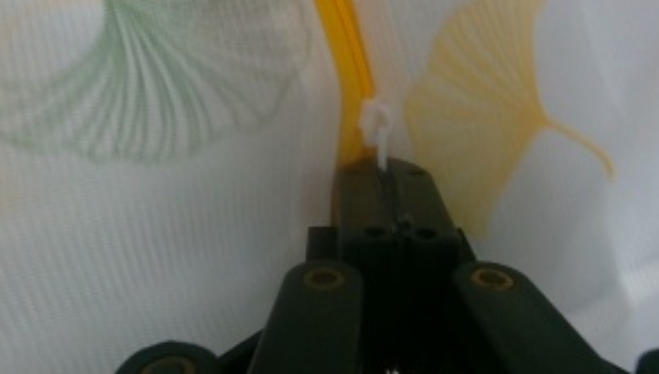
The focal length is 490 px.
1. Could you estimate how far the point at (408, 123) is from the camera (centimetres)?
10.6
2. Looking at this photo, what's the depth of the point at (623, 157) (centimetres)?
13.3
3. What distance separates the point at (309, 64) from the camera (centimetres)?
9.8
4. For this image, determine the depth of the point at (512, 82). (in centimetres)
12.1
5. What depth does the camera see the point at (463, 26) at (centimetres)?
12.2
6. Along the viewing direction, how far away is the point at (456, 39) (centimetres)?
12.3
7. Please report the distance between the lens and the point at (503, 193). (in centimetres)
11.6
